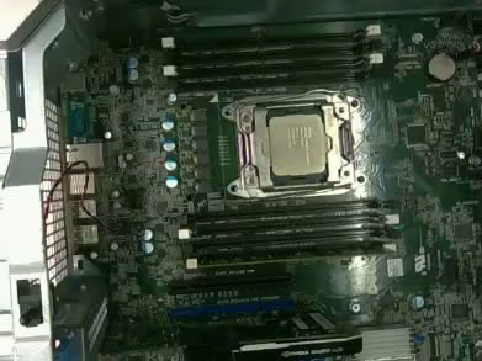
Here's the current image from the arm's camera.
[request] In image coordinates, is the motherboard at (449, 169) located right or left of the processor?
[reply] right
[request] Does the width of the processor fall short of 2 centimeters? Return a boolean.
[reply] false
